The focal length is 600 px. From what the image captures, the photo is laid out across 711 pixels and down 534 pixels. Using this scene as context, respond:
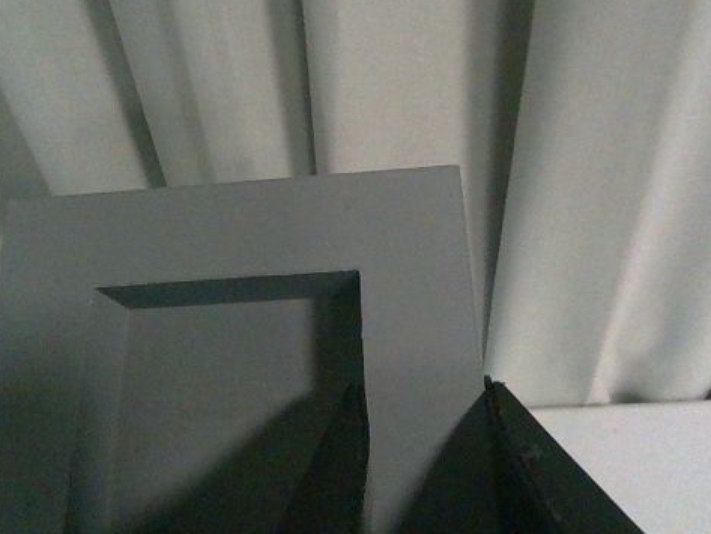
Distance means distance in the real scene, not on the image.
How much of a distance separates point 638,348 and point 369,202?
412 millimetres

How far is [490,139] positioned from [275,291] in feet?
0.847

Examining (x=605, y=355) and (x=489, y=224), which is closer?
(x=489, y=224)

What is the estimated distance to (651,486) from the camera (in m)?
0.438

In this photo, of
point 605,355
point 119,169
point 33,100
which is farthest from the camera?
point 605,355

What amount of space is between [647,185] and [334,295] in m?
0.275

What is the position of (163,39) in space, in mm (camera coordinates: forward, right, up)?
(293, -95, 112)

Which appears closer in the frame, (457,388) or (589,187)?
(457,388)

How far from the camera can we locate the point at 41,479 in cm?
9.6

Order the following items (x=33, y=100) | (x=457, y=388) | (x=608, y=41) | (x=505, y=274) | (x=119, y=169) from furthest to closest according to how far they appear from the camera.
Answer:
(x=505, y=274) → (x=119, y=169) → (x=33, y=100) → (x=608, y=41) → (x=457, y=388)

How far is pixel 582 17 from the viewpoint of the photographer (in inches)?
10.60

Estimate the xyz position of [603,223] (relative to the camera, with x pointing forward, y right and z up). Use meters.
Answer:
(0.347, 0.144, 0.025)

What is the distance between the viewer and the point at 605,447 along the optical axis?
467 millimetres

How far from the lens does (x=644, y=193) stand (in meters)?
0.332

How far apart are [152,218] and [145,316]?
0.065ft

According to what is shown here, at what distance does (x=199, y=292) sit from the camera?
0.110 meters

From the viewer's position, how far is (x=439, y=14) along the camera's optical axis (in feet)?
0.959

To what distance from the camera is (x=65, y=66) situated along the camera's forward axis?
307mm

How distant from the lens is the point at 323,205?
0.108m

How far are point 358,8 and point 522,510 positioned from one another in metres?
0.256

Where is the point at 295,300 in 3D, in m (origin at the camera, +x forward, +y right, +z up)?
(0.115, -0.012, -0.006)

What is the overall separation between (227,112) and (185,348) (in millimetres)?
226

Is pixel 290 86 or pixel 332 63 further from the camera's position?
pixel 290 86
